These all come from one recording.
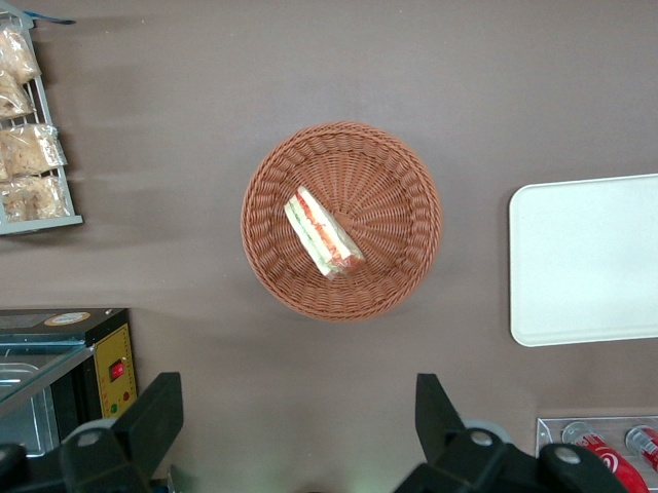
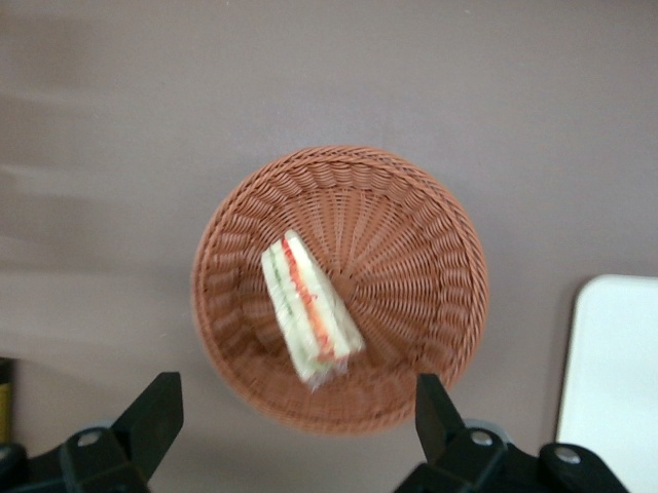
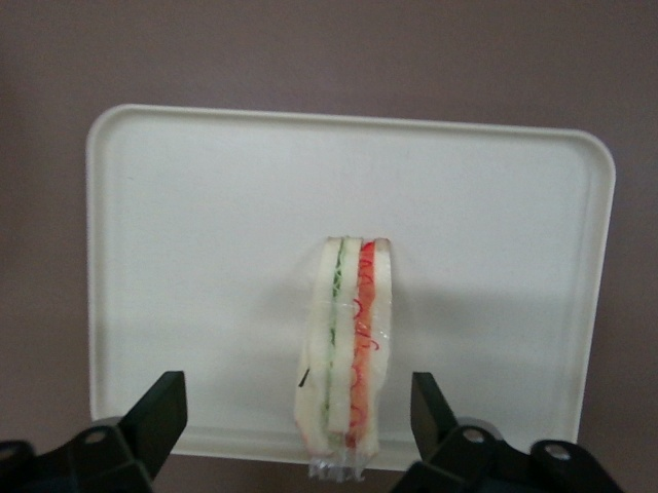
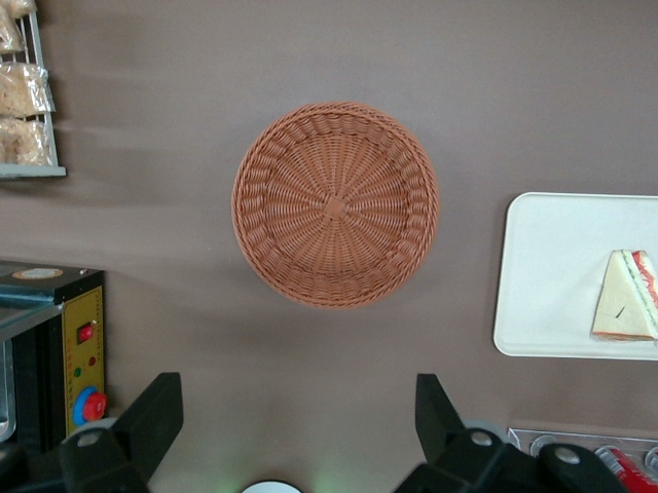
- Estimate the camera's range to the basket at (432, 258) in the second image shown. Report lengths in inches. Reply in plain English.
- Its depth is about 17.0 in.
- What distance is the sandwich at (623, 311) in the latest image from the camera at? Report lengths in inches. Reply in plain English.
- Looks like 23.7 in.
